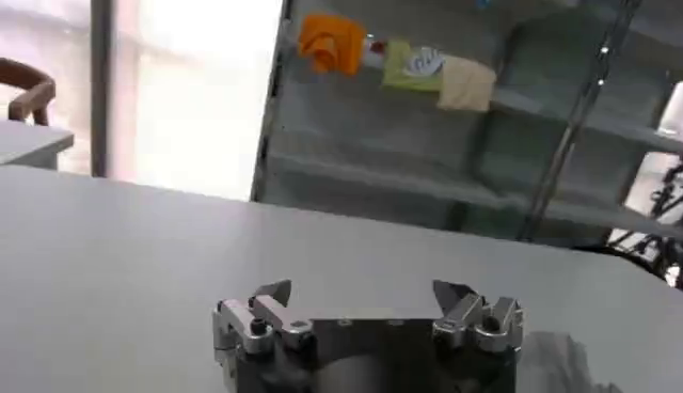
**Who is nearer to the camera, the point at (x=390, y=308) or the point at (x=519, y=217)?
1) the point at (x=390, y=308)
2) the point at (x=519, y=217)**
1

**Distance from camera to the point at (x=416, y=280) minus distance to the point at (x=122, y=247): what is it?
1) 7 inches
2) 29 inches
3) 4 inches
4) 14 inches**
3

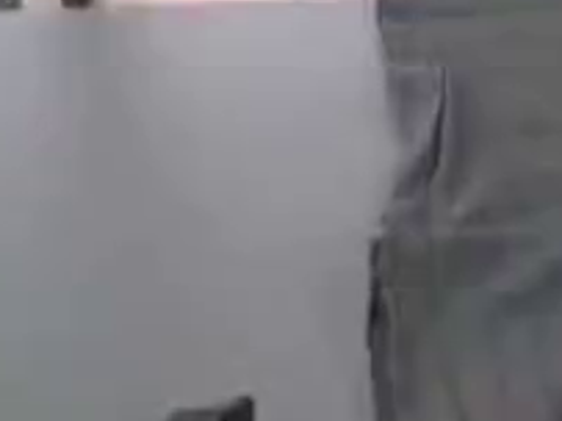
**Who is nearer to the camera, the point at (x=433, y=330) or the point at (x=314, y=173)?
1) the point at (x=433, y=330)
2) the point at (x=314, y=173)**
1

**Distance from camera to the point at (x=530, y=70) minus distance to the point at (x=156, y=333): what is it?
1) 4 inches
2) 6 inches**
2

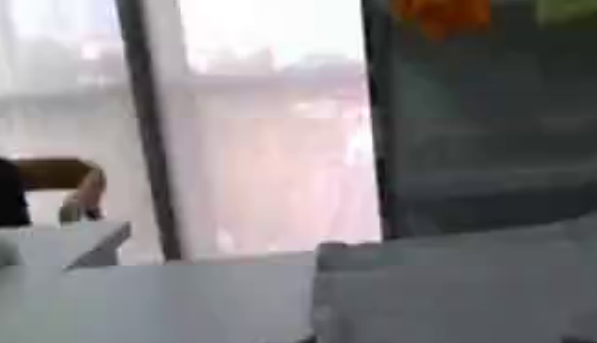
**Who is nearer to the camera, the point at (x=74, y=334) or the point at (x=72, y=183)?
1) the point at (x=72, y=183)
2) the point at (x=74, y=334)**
2

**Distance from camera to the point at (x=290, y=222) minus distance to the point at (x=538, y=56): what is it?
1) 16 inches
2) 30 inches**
1

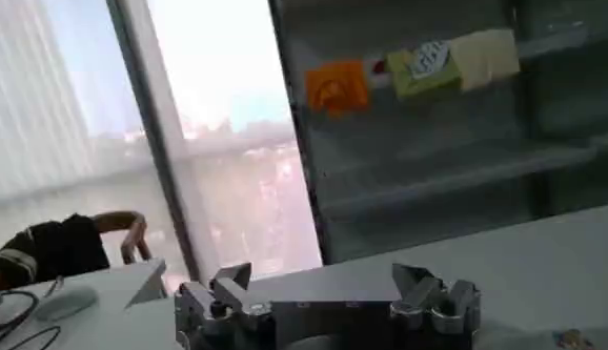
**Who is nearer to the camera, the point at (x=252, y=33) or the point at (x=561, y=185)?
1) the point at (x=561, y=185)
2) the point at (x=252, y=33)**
1

